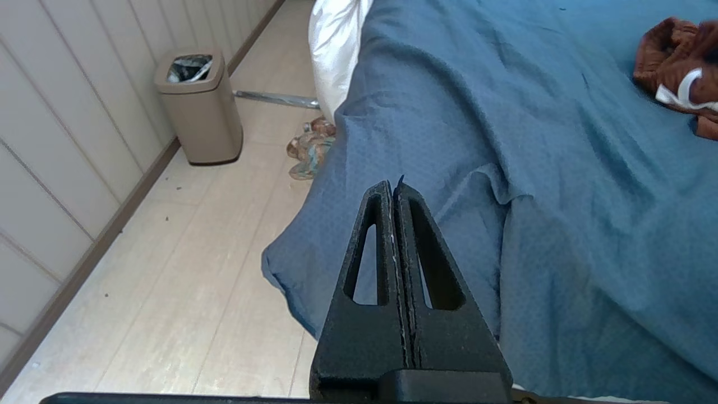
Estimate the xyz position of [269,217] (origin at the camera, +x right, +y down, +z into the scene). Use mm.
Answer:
(-252, 27, 1030)

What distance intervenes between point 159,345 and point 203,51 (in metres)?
0.809

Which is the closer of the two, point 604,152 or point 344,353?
point 344,353

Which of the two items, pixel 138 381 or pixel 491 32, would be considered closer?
pixel 491 32

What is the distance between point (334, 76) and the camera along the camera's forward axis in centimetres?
99.8

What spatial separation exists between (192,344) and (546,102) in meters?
0.817

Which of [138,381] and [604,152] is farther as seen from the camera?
[138,381]

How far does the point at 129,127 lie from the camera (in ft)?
3.232

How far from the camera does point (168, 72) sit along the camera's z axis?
39.25 inches

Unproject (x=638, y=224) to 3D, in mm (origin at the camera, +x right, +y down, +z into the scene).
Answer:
(242, 15, 318)

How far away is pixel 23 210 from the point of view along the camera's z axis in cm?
75.4

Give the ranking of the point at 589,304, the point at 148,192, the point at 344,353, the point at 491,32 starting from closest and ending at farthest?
the point at 344,353
the point at 589,304
the point at 491,32
the point at 148,192

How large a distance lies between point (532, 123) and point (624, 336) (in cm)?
20.7

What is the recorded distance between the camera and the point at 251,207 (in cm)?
105.1

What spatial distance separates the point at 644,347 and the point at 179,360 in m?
0.819

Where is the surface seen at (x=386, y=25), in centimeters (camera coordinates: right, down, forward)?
(4.1, -28.0, 56.2)

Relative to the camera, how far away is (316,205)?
0.374 metres

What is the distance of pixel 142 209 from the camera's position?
103.0cm

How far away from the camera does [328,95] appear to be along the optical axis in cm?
108.3

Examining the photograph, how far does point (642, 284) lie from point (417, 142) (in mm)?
233

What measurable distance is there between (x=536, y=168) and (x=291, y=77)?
4.266 ft

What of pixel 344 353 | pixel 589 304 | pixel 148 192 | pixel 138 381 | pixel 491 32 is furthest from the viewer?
pixel 148 192

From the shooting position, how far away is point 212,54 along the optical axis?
1.059 meters
